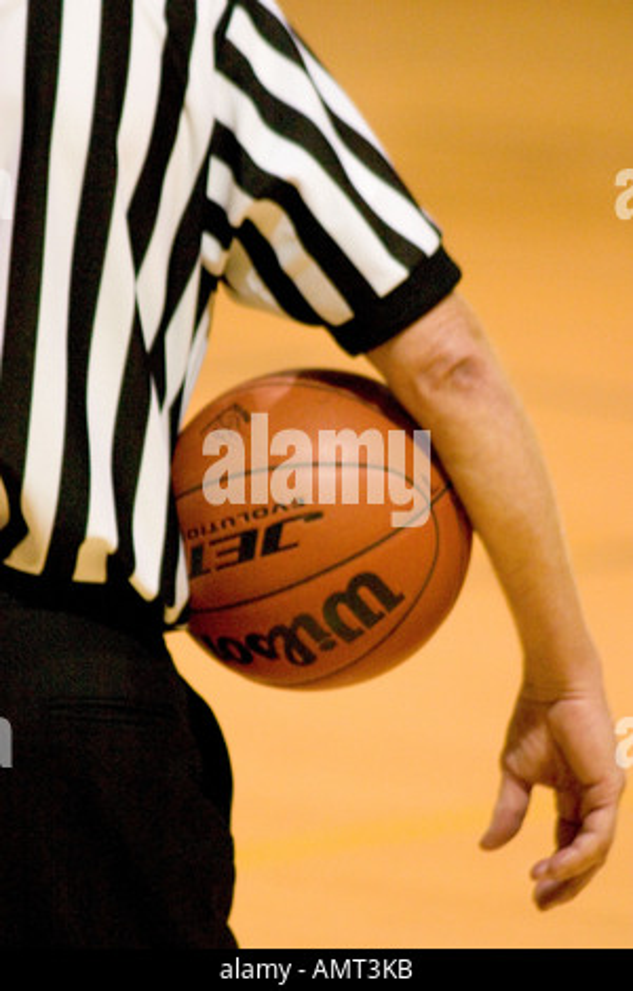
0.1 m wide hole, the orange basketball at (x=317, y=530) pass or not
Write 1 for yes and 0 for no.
0
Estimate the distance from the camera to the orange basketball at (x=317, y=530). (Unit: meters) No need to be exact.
About 1.6 m
